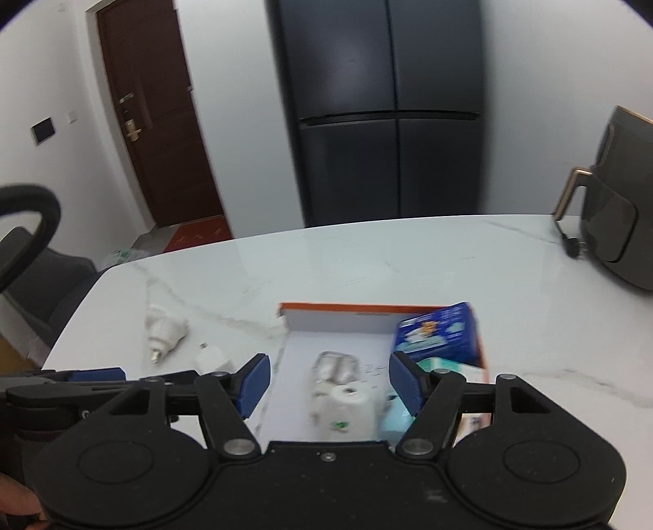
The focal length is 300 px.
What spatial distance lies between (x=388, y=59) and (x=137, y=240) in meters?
2.236

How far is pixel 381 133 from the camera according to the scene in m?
1.140

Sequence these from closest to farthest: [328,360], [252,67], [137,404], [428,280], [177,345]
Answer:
[137,404]
[328,360]
[177,345]
[428,280]
[252,67]

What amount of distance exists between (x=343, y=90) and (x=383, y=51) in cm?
23.6

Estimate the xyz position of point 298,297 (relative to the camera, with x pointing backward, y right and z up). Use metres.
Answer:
(-0.442, -0.044, -0.017)

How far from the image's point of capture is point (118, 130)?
1701mm

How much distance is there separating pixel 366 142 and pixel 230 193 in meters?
0.627

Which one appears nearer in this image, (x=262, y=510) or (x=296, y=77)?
(x=262, y=510)

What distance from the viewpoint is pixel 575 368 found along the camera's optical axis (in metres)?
0.279

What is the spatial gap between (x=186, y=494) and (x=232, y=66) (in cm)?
127.8

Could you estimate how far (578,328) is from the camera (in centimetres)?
32.2

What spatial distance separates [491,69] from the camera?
911 millimetres

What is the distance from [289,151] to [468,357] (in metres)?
1.127

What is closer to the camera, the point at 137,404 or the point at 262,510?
the point at 262,510

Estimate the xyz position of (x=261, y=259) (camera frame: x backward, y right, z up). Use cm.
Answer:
(-52.8, -11.9, 4.6)

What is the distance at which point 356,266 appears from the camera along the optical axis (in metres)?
0.481

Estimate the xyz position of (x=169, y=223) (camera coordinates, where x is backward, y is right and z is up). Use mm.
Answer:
(-2315, -1364, 537)

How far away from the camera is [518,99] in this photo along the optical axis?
2.724 feet

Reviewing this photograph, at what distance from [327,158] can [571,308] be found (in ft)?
3.606

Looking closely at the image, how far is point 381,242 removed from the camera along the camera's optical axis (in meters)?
0.526

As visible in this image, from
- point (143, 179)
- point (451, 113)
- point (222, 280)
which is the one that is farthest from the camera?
point (143, 179)

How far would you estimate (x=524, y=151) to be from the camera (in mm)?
916

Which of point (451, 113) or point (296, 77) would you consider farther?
point (451, 113)
